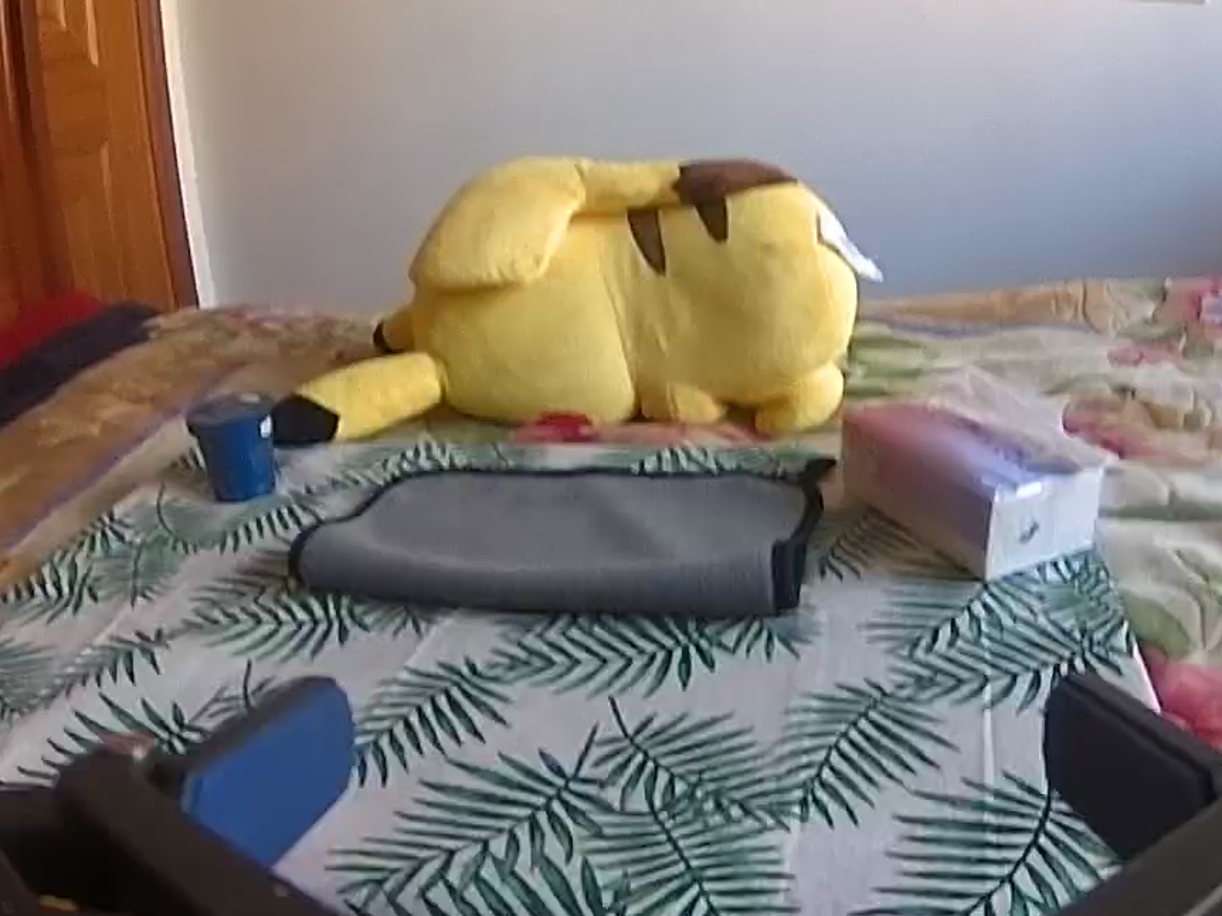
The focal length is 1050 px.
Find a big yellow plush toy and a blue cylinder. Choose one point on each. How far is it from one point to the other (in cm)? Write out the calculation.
Big yellow plush toy: at (600, 289), depth ≈ 85.8 cm
Blue cylinder: at (230, 431), depth ≈ 69.3 cm
Offset in the image plane ≈ 27.7 cm
Depth offset = 85.8 - 69.3 = 16.5 cm
Distance = √(offset in the image plane² + depth offset²) = √(27.7² + 16.5²) = 32.2 cm
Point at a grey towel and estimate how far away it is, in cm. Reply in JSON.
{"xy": [576, 539], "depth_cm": 61.6}
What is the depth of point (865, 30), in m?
1.705
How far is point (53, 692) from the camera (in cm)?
47.4
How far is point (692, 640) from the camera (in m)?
0.526
